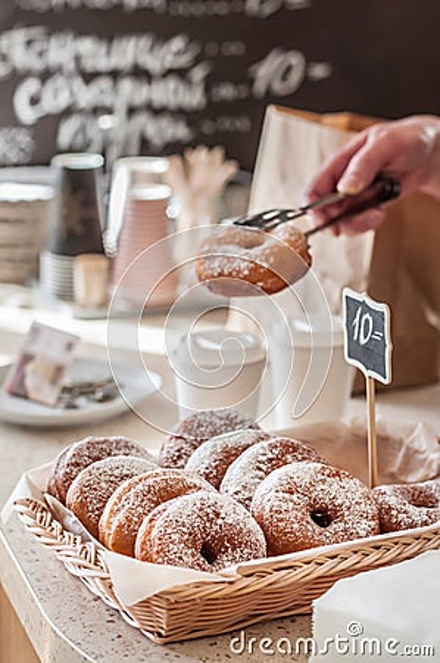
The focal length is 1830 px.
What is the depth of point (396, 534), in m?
1.500
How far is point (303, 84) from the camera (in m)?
2.775
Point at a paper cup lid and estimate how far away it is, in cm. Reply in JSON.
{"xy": [220, 348], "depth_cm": 169.6}
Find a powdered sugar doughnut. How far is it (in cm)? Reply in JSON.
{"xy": [200, 534], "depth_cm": 145.5}
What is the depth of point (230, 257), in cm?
167.9
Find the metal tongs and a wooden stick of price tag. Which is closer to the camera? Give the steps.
Metal tongs: at (331, 199), depth ≈ 189.8 cm
Wooden stick of price tag: at (368, 355), depth ≈ 160.4 cm
Compare the depths: 160.4 < 189.8
Closer: wooden stick of price tag
